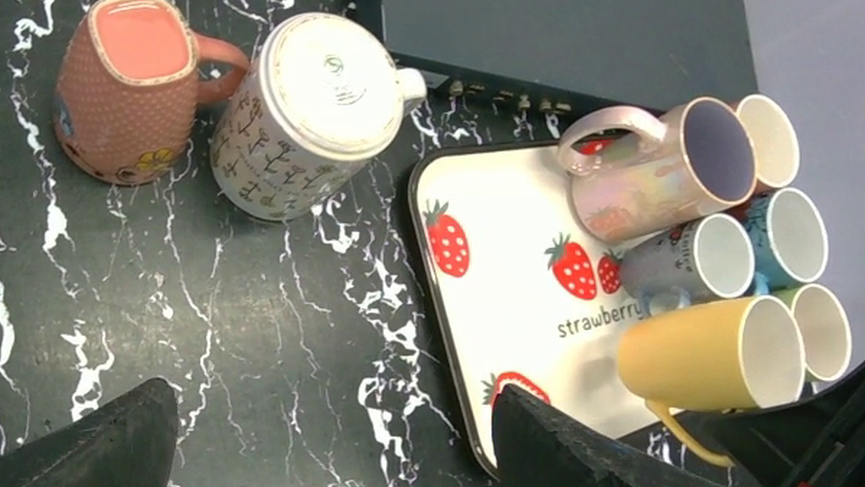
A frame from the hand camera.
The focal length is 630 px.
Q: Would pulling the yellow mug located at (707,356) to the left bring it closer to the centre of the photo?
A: yes
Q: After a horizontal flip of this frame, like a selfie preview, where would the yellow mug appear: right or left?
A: left
